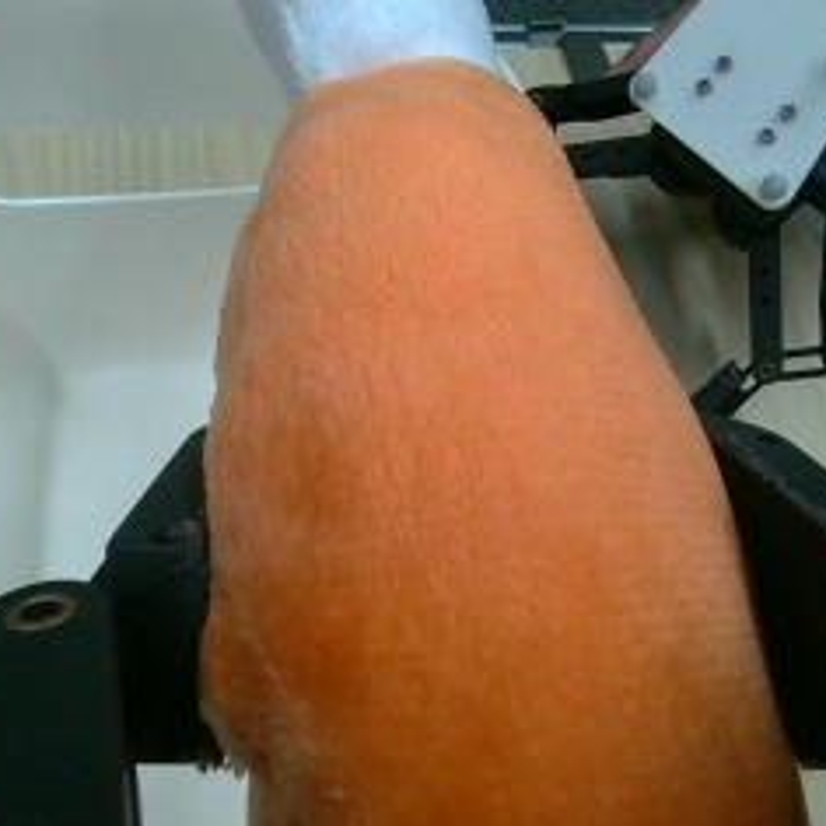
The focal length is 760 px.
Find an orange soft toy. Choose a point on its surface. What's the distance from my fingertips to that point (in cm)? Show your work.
Where the fingertips would meet: at (478, 470), depth: about 11.4 cm
Orange soft toy: at (481, 659), depth: about 6.0 cm
Ahead = object depth - fingertip depth = 6.0 - 11.4 = -5.4 cm
Right of the fingertips: about -0.4 cm
Down from the fingertips: about 1.1 cm
Straight-line distance = sqrt(ahead^2 + right^2 + down^2) = sqrt((-5.4)^2 + (-0.4)^2 + 1.1^2) = 5.5 cm
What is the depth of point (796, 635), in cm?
7.4
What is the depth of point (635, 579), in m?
0.07
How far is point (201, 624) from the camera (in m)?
0.07
